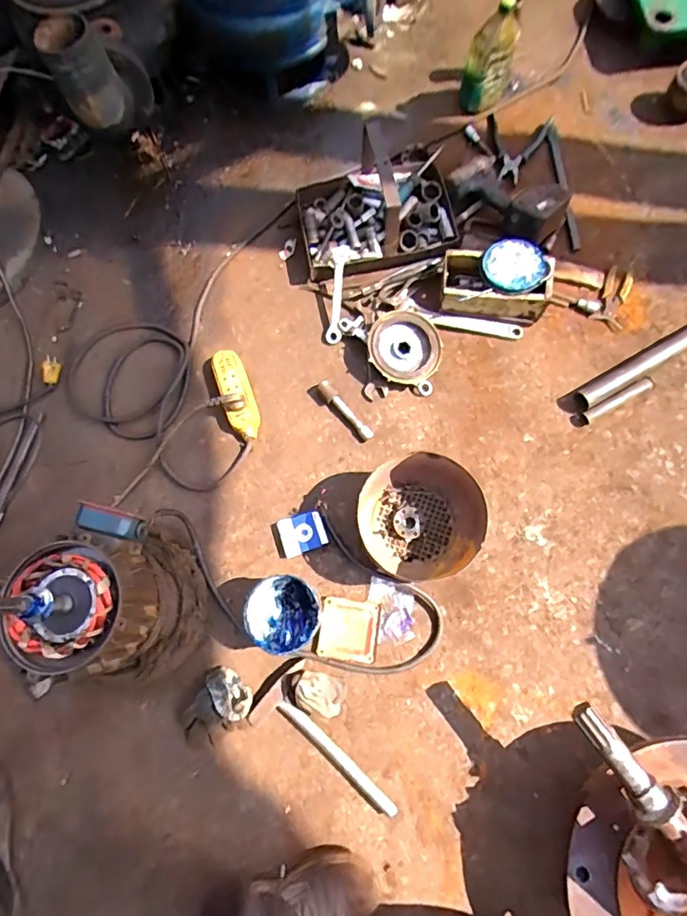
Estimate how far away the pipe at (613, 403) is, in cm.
94.6
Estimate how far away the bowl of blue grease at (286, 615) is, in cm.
84.8
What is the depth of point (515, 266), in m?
0.94
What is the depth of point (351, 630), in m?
0.88
